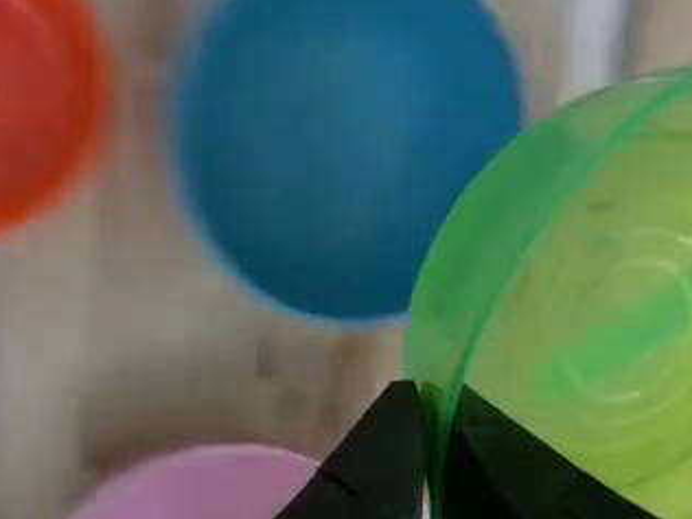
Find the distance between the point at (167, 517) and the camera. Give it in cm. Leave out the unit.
31.6
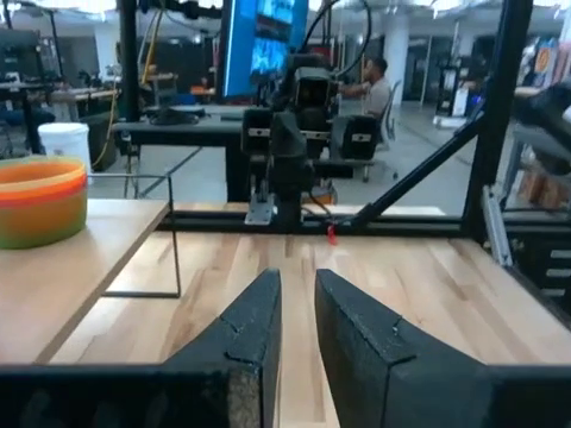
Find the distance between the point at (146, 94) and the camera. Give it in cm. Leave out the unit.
126.3
